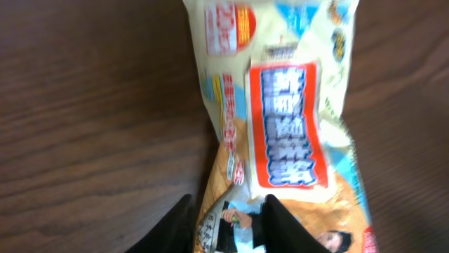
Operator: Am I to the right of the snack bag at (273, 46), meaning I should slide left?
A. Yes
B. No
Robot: B.
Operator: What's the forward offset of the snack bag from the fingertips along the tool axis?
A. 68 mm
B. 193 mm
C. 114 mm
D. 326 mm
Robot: A.
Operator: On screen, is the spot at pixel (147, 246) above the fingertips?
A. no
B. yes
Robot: A.
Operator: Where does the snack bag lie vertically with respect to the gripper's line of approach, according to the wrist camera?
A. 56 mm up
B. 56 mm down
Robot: A.
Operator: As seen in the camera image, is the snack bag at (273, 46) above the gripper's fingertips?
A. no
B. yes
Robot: B.
